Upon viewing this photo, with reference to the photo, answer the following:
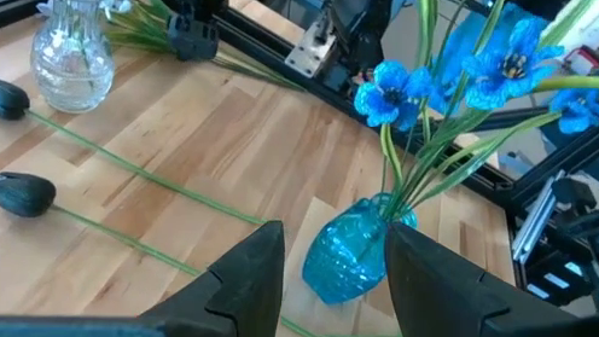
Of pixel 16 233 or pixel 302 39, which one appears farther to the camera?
pixel 302 39

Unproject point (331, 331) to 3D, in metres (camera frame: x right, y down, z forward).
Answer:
(0.032, 0.161, 0.384)

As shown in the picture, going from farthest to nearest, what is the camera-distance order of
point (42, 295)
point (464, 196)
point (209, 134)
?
point (464, 196), point (209, 134), point (42, 295)

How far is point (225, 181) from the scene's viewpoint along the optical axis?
0.450m

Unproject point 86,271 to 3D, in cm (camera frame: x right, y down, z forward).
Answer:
(-17.8, 8.6, 32.5)

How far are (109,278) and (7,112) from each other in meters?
0.191

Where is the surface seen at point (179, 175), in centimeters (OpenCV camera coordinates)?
(-13.1, 0.8, 42.7)

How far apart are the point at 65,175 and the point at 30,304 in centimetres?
12.5

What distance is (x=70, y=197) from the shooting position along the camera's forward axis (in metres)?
0.359

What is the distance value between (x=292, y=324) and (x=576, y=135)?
1.636 feet

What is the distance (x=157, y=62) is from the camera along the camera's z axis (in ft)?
1.743

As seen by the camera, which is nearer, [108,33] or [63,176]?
[63,176]

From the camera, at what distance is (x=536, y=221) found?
607 mm

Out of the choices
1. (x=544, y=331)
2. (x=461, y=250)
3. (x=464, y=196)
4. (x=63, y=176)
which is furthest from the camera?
(x=464, y=196)

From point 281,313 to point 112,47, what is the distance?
1.305ft

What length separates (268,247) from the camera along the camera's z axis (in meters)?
0.085

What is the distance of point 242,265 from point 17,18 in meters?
0.545

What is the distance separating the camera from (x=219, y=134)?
0.494 m

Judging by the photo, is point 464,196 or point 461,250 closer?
point 461,250

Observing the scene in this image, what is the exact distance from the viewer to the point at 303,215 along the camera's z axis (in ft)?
1.533

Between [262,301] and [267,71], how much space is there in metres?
0.580

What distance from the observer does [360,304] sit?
418 mm

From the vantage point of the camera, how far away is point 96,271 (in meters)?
0.328
